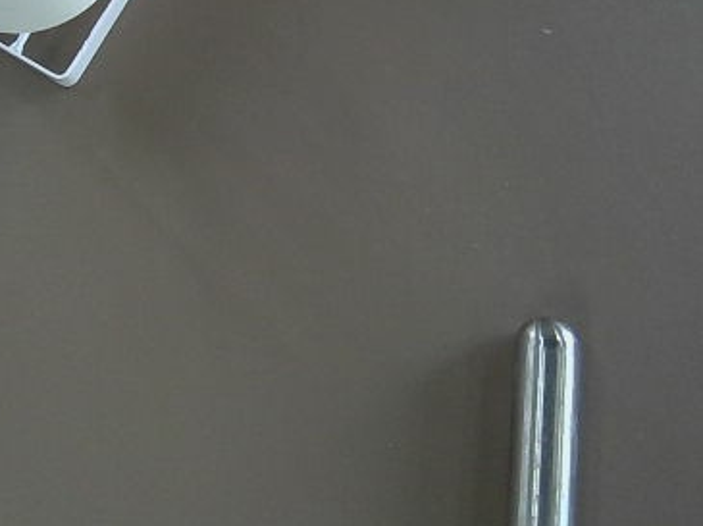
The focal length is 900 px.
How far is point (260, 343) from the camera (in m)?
0.36
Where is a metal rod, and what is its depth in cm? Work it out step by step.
Pixel: (547, 345)
Edge pixels: (513, 471), (575, 474)
Span in the image = √((575 - 513)² + (474 - 471)²) = 62 px
Real span ≈ 2.2 cm
Distance = focal length · real span / span in the image = 900 · 2.2 / 62 = 31.9 cm
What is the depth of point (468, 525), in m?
0.35
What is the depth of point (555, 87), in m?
0.37
